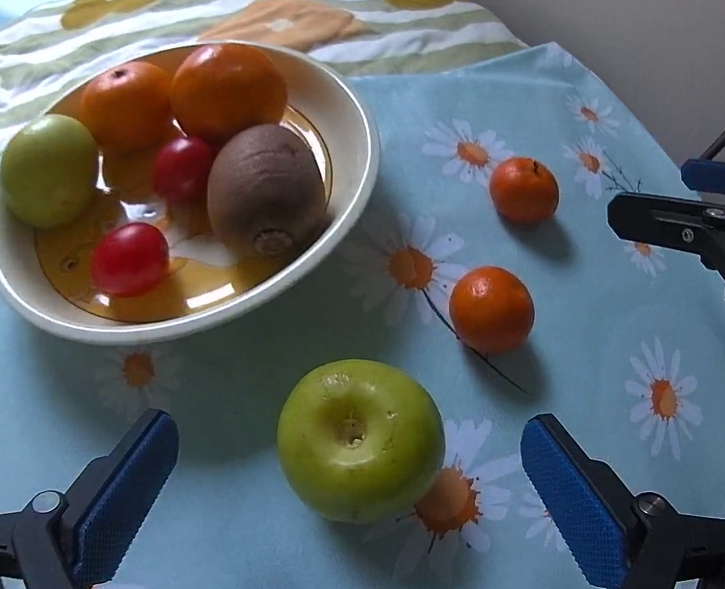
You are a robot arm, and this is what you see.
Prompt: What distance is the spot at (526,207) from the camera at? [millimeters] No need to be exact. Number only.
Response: 200

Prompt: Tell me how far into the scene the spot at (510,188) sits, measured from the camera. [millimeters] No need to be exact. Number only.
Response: 199

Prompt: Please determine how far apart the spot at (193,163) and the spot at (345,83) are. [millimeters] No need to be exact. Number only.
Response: 91

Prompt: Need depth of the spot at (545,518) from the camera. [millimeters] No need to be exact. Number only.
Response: 142

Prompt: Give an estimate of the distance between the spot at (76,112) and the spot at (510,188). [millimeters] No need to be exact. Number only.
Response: 250

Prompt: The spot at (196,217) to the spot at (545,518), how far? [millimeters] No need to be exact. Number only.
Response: 203

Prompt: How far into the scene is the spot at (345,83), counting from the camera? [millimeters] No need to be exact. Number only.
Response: 201

